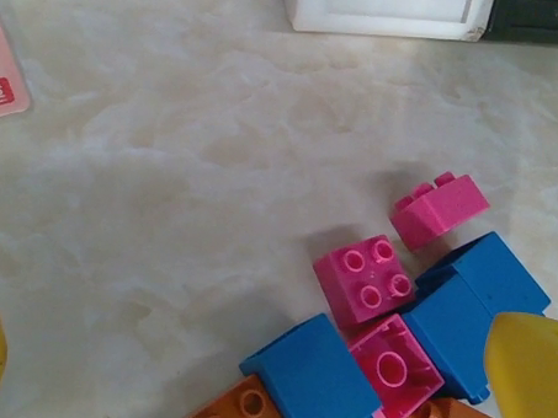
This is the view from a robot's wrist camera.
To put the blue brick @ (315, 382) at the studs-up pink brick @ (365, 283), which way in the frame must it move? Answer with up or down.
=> up
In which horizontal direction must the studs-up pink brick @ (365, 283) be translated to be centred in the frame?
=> left
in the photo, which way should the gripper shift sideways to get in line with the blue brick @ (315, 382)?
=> right
